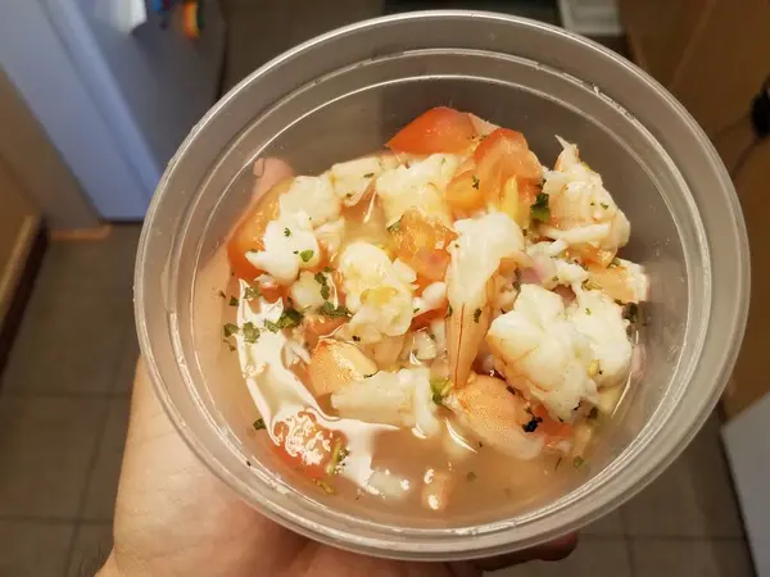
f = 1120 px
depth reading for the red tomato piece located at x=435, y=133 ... 24.6 centimetres
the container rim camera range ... 20.8 centimetres
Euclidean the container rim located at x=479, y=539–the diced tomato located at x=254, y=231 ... 8.0 centimetres
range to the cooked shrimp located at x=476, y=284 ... 21.7 centimetres
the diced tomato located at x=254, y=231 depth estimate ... 23.8 centimetres
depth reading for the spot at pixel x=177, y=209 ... 23.4 centimetres
